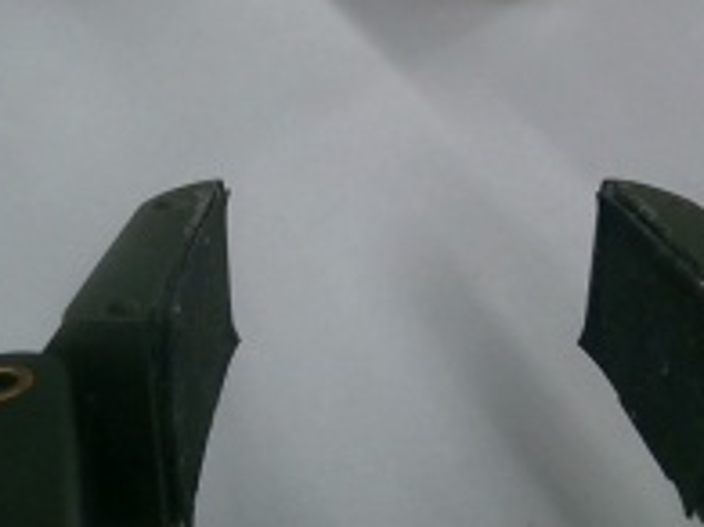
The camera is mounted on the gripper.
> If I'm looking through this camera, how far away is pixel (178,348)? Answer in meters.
It's 0.075 m away.
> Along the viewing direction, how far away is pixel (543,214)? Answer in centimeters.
Around 15.8 cm.
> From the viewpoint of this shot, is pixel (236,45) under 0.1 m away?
no
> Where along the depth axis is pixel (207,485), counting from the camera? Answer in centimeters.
About 15.2 cm from the camera.
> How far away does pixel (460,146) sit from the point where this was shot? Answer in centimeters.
It's roughly 16.8 cm from the lens.
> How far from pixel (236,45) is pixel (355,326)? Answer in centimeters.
The distance is about 8.1 cm.
